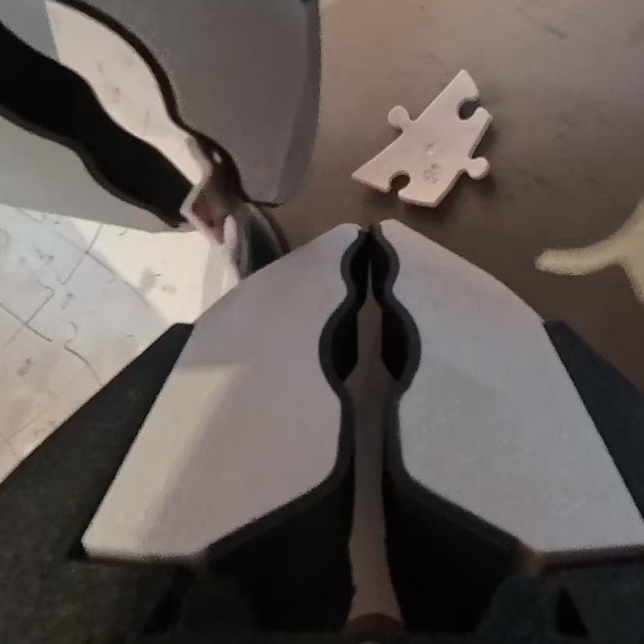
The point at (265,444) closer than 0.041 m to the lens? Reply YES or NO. NO.
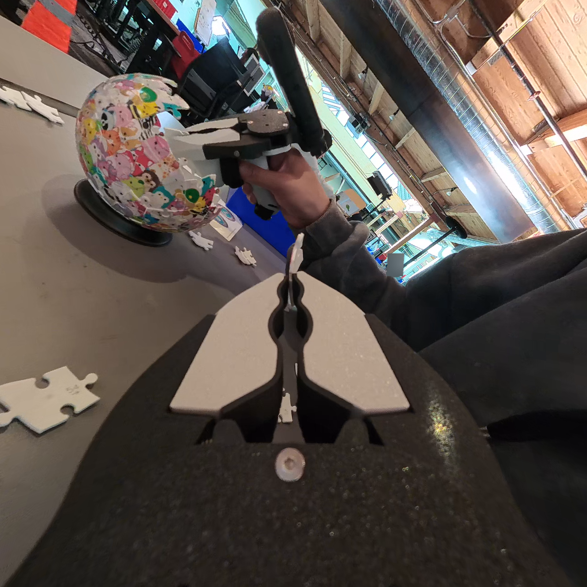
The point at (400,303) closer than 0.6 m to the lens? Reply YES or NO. YES.
